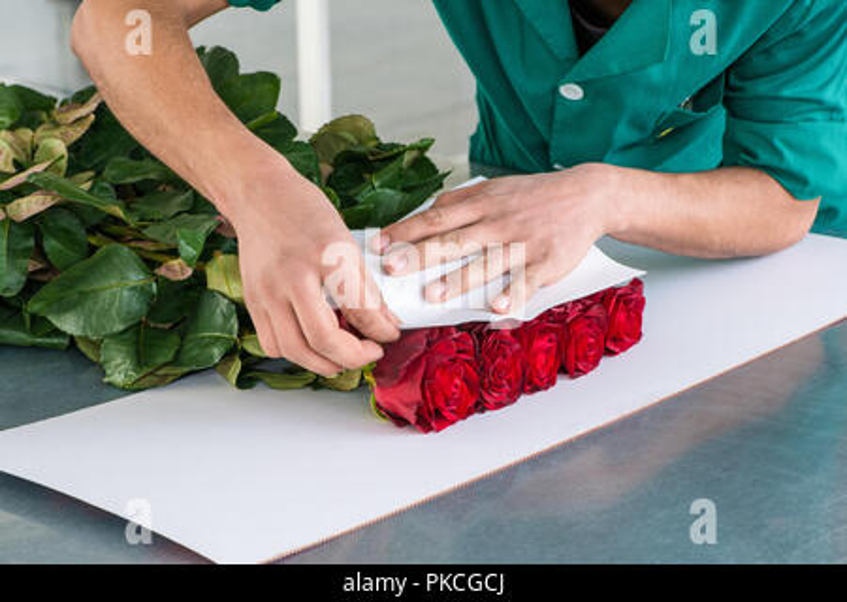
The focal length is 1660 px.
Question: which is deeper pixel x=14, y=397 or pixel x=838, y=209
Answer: Pixel x=838, y=209 is deeper.

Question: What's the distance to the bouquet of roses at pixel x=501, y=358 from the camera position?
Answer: Looks like 1.31 m.

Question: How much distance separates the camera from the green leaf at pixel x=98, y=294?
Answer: 1.36 m, roughly.

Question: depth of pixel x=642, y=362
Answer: I'd say 1.39 m.

